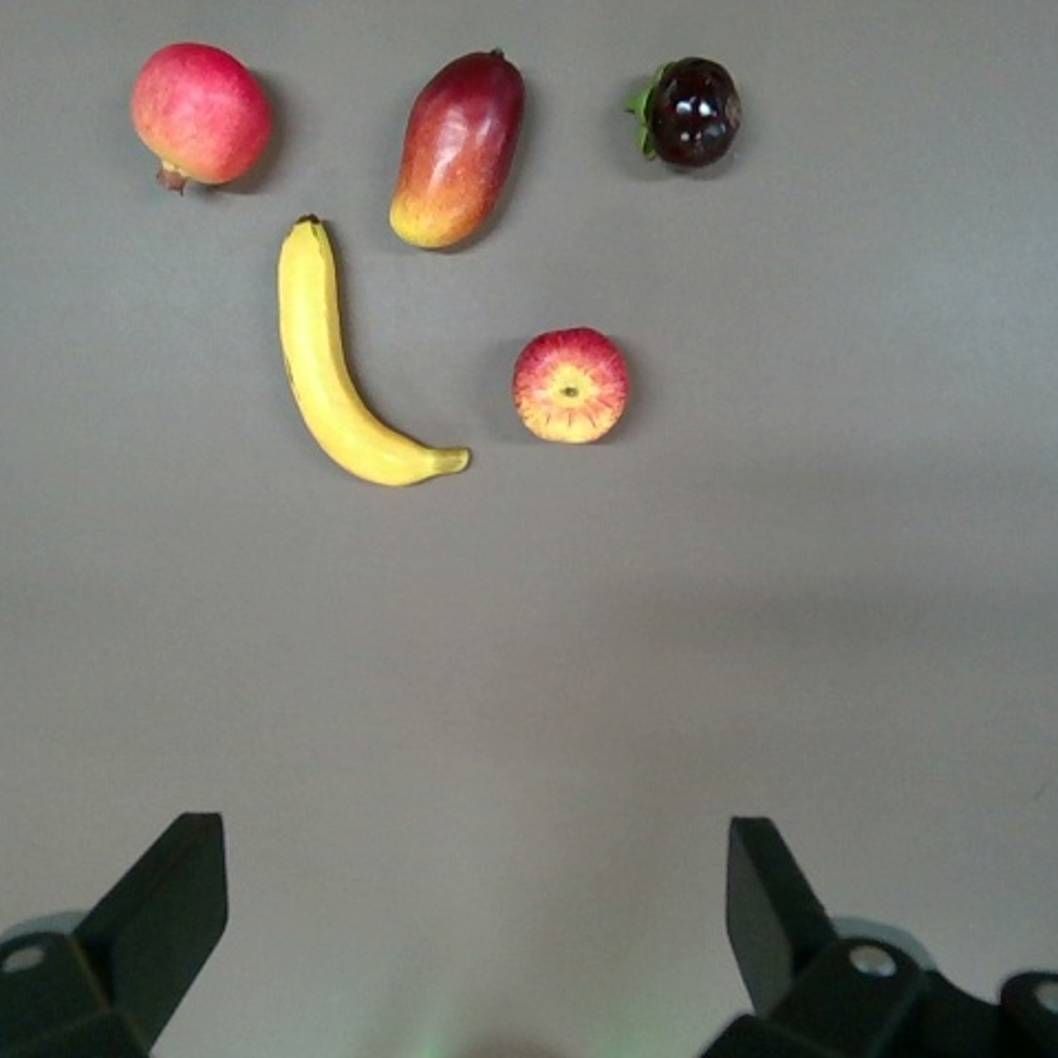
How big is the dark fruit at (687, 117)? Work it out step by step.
Physical size: about 6.1 cm
Opposite edges: (672, 62), (701, 166)
Apparent size = sqrt((701 - 672)^2 + (166 - 62)^2) = 108 px
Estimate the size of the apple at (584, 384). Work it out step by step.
Physical size: about 7.1 cm
Opposite edges: (514, 384), (629, 384)
Apparent size = 629 - 514 = 115 px
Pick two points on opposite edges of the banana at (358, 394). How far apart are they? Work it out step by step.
Physical size: about 16.6 cm
Opposite edges: (277, 267), (415, 482)
Apparent size = sqrt((415 - 277)^2 + (482 - 267)^2) = 255 px
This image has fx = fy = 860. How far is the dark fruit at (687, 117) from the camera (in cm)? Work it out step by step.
Distance = focal length * physical size / apparent size = 860 * 6.1 / 108 = 48.6 cm
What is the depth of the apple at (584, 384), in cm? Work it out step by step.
Distance = focal length * physical size / apparent size = 860 * 7.1 / 115 = 53.1 cm
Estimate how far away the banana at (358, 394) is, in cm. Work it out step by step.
Distance = focal length * physical size / apparent size = 860 * 16.6 / 255 = 56.0 cm
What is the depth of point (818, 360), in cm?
57.9
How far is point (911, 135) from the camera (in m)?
0.548
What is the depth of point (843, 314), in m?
0.572
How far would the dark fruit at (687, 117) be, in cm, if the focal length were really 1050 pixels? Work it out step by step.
Distance = focal length * physical size / apparent size = 1050 * 6.1 / 108 = 59.3 cm
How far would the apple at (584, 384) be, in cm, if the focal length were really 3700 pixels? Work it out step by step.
Distance = focal length * physical size / apparent size = 3700 * 7.1 / 115 = 228.4 cm
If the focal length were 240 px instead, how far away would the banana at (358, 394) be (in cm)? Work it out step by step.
Distance = focal length * physical size / apparent size = 240 * 16.6 / 255 = 15.6 cm
